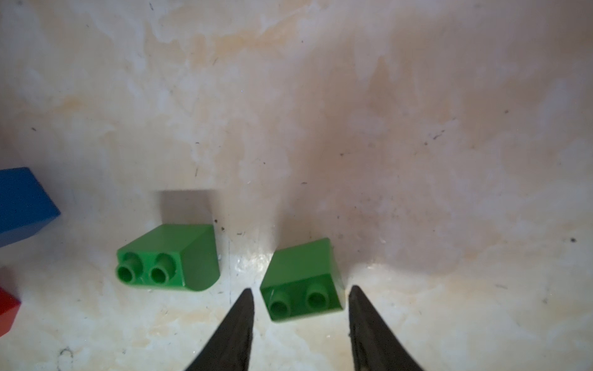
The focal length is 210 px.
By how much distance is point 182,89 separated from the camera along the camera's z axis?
10.5 centimetres

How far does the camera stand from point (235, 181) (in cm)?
11.2

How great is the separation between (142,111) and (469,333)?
20.5 cm

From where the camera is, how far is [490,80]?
0.088 meters

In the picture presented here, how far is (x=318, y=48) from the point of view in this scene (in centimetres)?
9.4

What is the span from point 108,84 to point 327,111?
0.114 meters

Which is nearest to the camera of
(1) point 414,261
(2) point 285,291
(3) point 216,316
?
(2) point 285,291

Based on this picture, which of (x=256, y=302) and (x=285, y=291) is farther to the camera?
(x=256, y=302)

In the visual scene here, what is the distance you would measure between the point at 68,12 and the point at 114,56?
0.029 m

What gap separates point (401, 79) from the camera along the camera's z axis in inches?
3.63

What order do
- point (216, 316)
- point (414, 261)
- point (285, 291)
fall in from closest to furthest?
point (285, 291) → point (414, 261) → point (216, 316)

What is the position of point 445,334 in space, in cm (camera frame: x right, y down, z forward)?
(8.1, 7.6, 11.5)

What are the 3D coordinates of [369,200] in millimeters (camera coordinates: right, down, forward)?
(36, 7, 105)

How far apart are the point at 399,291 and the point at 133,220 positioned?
155 millimetres

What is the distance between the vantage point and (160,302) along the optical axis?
0.135 metres

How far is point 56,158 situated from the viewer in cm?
12.3

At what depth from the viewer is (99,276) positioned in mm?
137

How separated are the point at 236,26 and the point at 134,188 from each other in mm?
98

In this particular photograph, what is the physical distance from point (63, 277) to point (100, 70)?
0.423 ft

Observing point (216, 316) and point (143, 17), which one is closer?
point (143, 17)

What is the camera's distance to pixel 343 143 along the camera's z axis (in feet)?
0.331

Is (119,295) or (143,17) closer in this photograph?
(143,17)

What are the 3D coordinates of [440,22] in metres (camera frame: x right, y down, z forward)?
(0.060, -0.063, 0.086)
